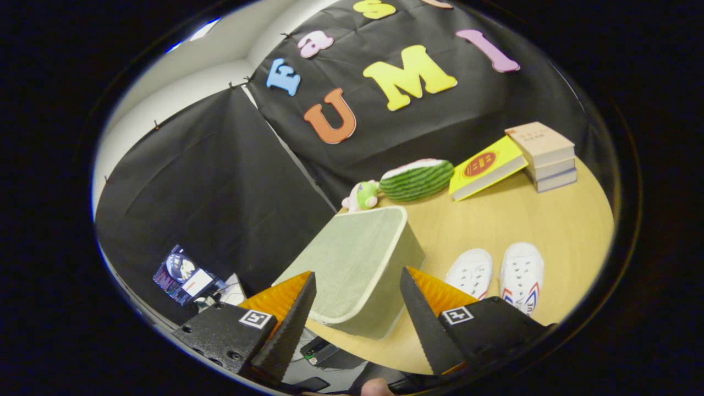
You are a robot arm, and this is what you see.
Q1. From where the camera stands, is the tilted yellow book located at (484, 166) or the point at (247, 204) closer? Use a full sentence.
A1. Between the tilted yellow book located at (484, 166) and the point at (247, 204), the lens is nearest to the tilted yellow book located at (484, 166).

Q2. I'd like to know the distance between the watermelon-shaped plush located at (417, 179) and the tilted yellow book located at (484, 166). Use a full sentence.
A2. Taking depth into account, the watermelon-shaped plush located at (417, 179) and the tilted yellow book located at (484, 166) are 9.5 inches apart.

Q3. Compute the norm of the vector from the point at (323, 115) to the point at (444, 241). Use a full sentence.
A3. The direct distance between the point at (323, 115) and the point at (444, 241) works out to 41.7 inches.

Q4. which of the watermelon-shaped plush located at (417, 179) and the point at (323, 115) does the camera see from farther away
Use a full sentence.
A4. Looking at the watermelon-shaped plush located at (417, 179) and the point at (323, 115), the one further back is the point at (323, 115).

Q5. Which of the point at (353, 77) or the point at (302, 247) is the shorter distance from the camera? Use a full sentence.
A5. Between the point at (353, 77) and the point at (302, 247), the one that comes first in depth is the point at (353, 77).

Q6. Could you estimate how far the point at (364, 71) is from the camera? Use a full sentence.
A6. In this image, the depth of the point at (364, 71) is roughly 26.7 inches.

Q7. Guess how far the point at (421, 113) is from the lens. Use a full sentence.
A7. Seen from the camera, the point at (421, 113) lies at a depth of 27.5 inches.

